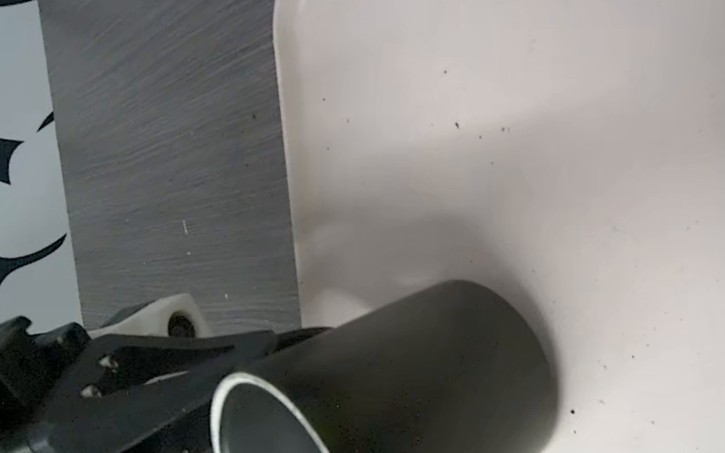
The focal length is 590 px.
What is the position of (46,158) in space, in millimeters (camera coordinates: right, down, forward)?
(-319, -61, 715)

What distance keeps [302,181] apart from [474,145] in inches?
4.61

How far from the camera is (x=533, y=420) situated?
209mm

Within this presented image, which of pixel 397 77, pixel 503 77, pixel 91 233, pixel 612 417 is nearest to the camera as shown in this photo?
pixel 612 417

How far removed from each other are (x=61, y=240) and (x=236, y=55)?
41.7cm

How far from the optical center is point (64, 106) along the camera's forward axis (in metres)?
0.630

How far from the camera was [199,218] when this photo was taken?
17.47 inches

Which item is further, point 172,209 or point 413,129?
point 172,209

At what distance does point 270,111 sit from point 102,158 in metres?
0.260

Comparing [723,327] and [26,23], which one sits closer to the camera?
[723,327]

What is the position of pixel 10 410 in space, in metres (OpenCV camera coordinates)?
(-0.121, 0.063, 0.231)

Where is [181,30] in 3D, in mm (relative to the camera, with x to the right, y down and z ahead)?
(-113, -119, 445)

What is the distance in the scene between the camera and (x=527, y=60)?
226 millimetres

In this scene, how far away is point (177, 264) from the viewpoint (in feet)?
1.561

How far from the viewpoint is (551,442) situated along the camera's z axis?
0.718 feet

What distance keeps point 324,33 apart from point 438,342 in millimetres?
179

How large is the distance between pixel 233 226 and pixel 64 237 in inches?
15.17

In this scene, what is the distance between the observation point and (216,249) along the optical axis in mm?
427

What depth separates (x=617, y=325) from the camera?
19.7 centimetres

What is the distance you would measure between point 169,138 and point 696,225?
38.4 cm

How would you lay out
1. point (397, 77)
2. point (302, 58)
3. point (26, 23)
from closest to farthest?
point (397, 77) → point (302, 58) → point (26, 23)

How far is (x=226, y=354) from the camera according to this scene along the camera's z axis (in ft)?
0.804
